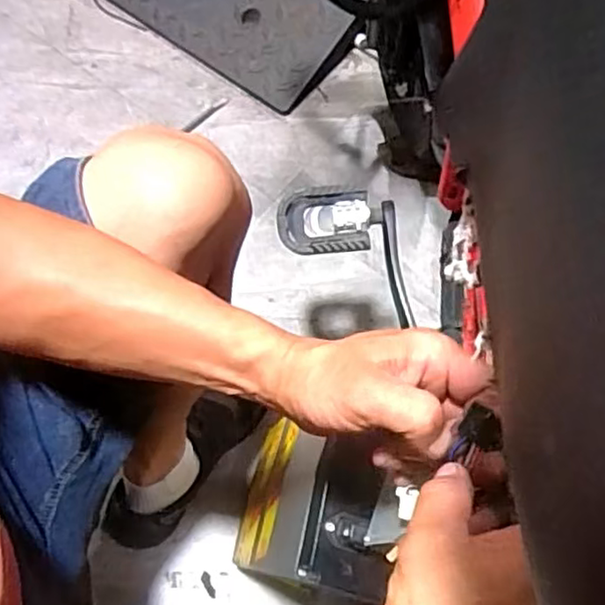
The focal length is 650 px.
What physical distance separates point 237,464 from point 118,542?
0.580ft

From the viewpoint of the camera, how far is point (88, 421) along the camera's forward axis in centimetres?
48.9

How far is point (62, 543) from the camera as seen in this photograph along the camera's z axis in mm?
527

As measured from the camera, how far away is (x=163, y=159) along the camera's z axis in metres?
0.45

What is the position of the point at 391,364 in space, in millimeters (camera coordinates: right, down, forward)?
(49, 35, 359)

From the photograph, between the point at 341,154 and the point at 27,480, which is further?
the point at 341,154

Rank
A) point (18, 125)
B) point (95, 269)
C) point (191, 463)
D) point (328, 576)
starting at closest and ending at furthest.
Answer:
point (95, 269)
point (328, 576)
point (191, 463)
point (18, 125)

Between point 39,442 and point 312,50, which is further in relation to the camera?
point 312,50

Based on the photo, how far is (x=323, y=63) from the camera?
103.8 cm

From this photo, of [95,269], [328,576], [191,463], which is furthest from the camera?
[191,463]

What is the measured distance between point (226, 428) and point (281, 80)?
1.881 ft

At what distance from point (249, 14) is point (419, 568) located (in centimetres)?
98.2

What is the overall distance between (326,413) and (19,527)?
0.30 m

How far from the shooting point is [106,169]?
456 millimetres

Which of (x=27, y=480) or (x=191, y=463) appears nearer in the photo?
(x=27, y=480)

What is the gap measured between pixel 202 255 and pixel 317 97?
0.67 meters

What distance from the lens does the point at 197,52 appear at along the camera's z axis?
106.8 centimetres

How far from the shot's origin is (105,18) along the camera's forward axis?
1.10 m

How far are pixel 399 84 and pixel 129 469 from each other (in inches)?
23.45

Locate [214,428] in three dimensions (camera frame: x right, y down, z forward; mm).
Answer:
(-107, 153, 773)

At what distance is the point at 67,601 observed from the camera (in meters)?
0.52

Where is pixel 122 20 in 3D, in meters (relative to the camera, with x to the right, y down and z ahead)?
(-0.302, -0.468, 1.101)

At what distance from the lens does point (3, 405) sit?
0.46 meters
